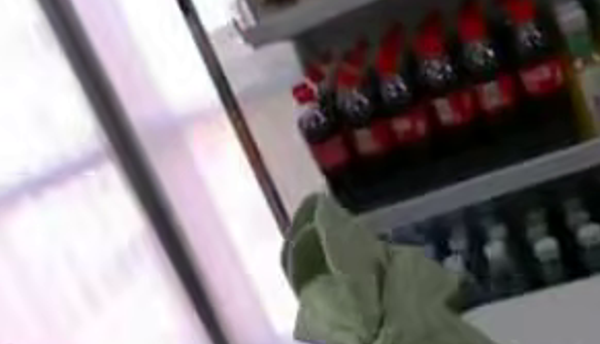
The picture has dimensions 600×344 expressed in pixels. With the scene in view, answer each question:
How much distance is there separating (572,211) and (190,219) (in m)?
1.134

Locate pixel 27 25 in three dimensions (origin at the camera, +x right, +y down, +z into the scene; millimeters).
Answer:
(-741, -396, 1900)

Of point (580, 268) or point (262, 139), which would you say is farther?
point (262, 139)

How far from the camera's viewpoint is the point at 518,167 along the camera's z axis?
105.5 cm

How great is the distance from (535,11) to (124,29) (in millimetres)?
1134

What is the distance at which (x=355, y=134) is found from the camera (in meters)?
1.127

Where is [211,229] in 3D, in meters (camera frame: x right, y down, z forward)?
(-0.256, 0.170, 1.988)

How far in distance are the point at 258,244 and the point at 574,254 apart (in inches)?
39.47

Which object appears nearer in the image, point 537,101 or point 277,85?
point 537,101

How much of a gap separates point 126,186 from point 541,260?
50.08 inches

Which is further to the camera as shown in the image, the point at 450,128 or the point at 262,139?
the point at 262,139

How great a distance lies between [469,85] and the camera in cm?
106.9

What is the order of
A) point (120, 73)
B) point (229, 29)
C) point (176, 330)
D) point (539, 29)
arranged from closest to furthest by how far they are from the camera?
point (539, 29), point (229, 29), point (120, 73), point (176, 330)

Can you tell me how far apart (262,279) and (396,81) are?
41.71 inches

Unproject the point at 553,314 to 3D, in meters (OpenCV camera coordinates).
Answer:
(0.206, 0.115, 0.539)

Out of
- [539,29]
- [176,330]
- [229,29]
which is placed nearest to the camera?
[539,29]

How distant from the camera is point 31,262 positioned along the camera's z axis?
2167 millimetres

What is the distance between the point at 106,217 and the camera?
2.061 meters

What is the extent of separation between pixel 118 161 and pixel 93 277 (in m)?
0.419

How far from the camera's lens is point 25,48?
1922mm

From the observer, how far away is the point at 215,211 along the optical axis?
77.29 inches

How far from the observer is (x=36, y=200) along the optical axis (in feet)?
6.844

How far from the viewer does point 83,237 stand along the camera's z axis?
2103 millimetres
